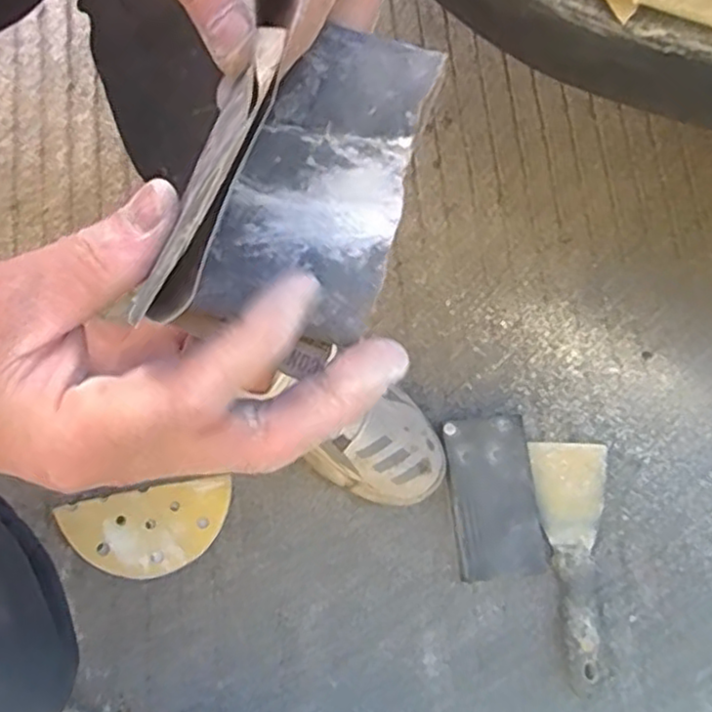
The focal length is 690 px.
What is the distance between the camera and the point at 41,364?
18.7 cm

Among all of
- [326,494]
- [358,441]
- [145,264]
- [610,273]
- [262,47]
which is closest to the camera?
[262,47]

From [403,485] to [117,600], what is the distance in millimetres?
250

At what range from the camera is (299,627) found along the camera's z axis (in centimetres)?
55.1

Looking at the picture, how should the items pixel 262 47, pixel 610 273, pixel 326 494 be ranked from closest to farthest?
1. pixel 262 47
2. pixel 326 494
3. pixel 610 273

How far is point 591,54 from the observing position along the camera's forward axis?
35.2 cm

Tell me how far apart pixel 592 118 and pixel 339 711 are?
0.582 m

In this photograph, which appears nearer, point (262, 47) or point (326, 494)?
point (262, 47)

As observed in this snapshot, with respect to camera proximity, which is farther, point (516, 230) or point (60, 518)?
point (516, 230)

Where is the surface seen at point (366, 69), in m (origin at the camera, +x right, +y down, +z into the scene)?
(0.003, -0.081, 0.200)

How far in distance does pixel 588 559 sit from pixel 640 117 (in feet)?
1.379

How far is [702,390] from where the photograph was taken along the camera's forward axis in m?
0.621

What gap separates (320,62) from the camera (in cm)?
20.7

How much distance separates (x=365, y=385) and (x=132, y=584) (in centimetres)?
43.5

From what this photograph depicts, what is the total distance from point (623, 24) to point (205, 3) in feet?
0.672

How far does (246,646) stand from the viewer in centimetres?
54.4

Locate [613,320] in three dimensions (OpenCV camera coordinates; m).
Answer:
(0.231, -0.031, 0.634)

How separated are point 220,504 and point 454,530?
19.6 centimetres

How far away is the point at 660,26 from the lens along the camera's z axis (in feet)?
1.036

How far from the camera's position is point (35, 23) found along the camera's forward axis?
671mm

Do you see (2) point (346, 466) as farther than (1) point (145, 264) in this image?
Yes

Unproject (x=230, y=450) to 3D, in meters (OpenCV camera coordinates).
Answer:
(-0.036, 0.028, 0.199)

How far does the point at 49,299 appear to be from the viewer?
0.187m
